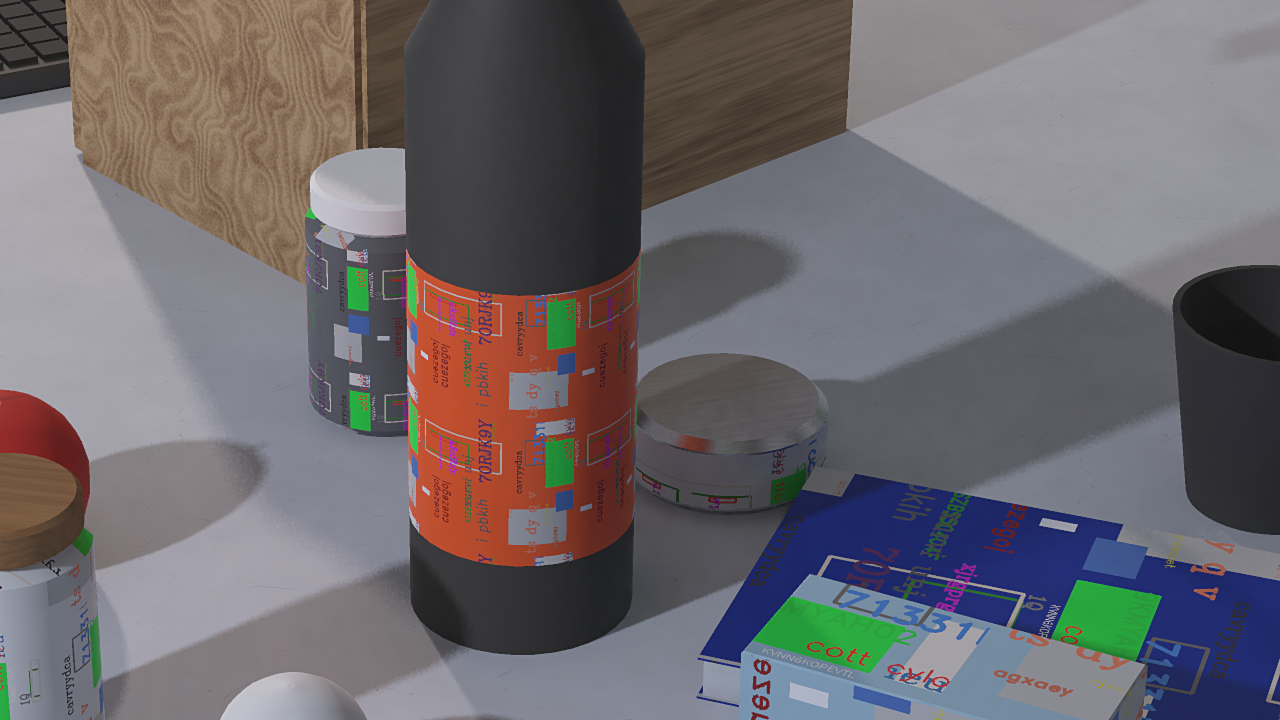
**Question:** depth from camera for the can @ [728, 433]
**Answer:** 4.6 feet

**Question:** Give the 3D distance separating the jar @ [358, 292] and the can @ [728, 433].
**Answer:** 0.5 feet

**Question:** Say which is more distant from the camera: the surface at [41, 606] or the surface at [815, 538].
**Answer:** the surface at [815, 538]

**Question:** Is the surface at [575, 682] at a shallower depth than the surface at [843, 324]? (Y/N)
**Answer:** Y

